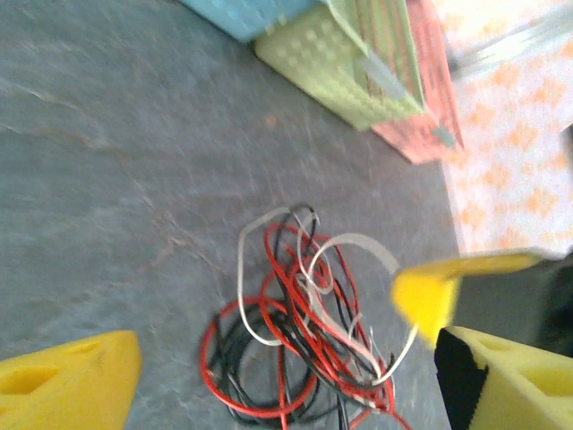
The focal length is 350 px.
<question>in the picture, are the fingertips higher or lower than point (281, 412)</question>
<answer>Higher.</answer>
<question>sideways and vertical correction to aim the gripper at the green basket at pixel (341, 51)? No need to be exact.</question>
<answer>Right 5 cm and up 7 cm.</answer>
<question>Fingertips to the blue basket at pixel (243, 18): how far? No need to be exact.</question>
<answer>Roughly 26 cm.</answer>
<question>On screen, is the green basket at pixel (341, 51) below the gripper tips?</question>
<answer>No.</answer>
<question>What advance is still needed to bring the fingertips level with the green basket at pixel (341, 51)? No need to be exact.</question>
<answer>Roughly 26 cm.</answer>
